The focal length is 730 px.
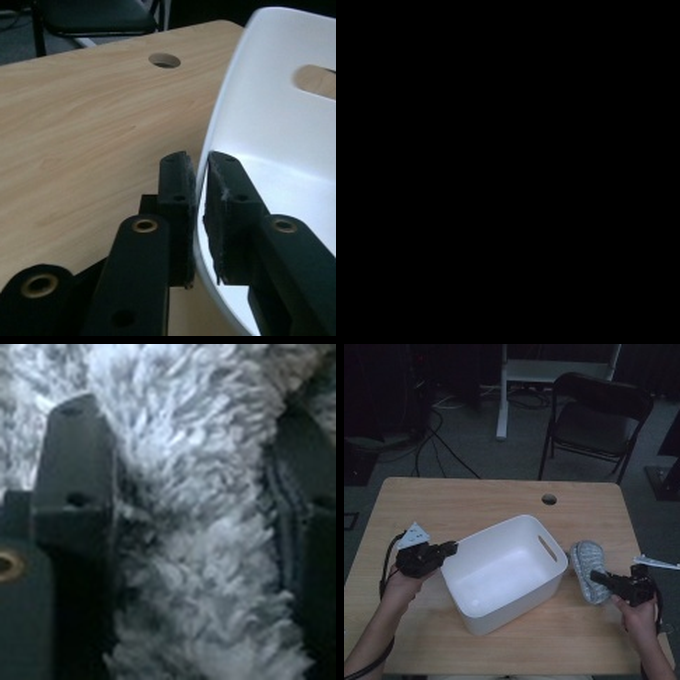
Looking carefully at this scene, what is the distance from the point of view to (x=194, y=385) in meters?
0.086

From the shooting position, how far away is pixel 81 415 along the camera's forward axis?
0.310 ft

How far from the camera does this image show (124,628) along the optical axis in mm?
88

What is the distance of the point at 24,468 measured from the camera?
0.108 meters

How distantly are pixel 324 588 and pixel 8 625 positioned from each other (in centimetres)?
3.5

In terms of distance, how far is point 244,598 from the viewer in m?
0.083

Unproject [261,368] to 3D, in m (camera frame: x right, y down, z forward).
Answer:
(0.011, -0.017, 0.088)

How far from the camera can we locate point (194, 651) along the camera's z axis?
0.084 metres

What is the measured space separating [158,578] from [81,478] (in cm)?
1.5

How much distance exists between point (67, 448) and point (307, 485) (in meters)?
0.028

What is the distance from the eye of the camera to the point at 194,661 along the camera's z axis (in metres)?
0.084

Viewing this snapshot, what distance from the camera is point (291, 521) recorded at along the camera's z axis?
0.270ft

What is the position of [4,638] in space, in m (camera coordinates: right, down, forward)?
(-0.014, 0.011, 0.063)

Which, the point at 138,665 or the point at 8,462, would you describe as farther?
the point at 8,462

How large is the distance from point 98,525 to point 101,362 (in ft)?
0.083

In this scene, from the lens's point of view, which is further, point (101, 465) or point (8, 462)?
point (8, 462)

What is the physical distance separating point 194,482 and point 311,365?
0.023 meters

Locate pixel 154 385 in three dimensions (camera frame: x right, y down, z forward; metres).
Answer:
(-0.002, -0.016, 0.088)

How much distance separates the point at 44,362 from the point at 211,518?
3.8cm

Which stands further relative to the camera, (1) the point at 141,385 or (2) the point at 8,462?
(2) the point at 8,462

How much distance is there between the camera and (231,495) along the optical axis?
8.6 cm
